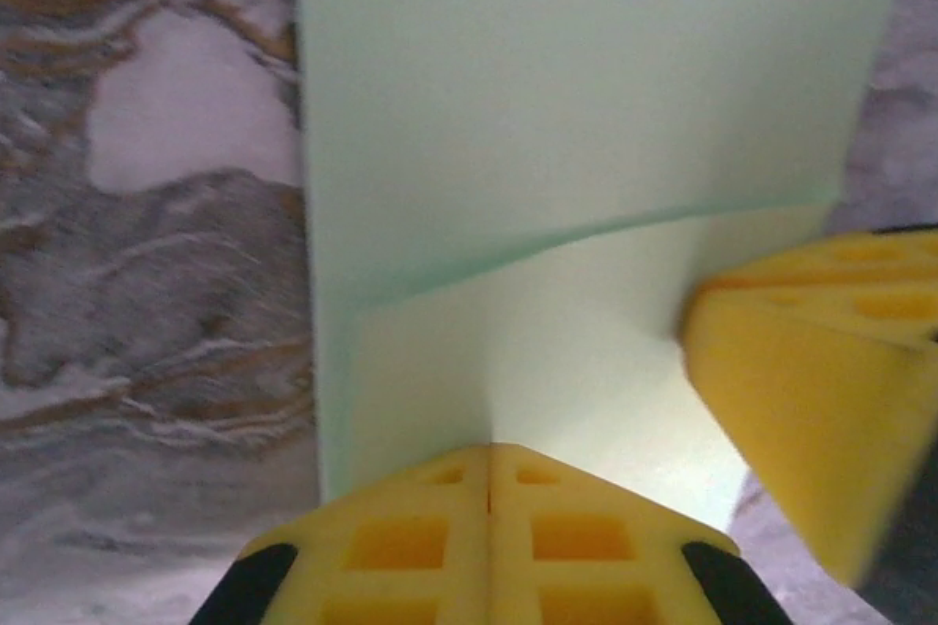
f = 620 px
pointing line of jaws within 1 in of the pale green paper sheet at column 554, row 54
True or false? False.
How much more forward travel do the fingers need to be level with the pale green paper sheet at column 554, row 54? Tell me briefly. 0.5 in or so.
